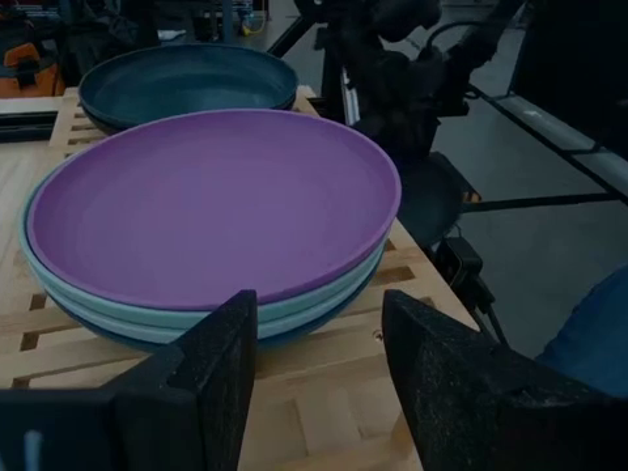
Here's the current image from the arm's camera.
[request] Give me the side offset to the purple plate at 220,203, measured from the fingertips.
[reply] left: 5.4 cm
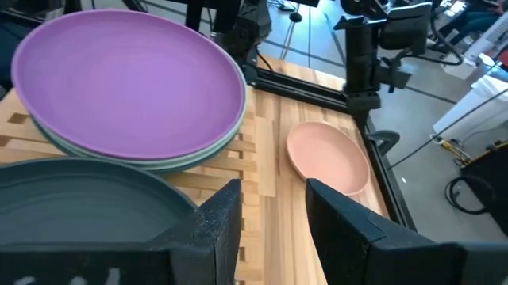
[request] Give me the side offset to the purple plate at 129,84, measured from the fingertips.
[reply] left: 13.5 cm
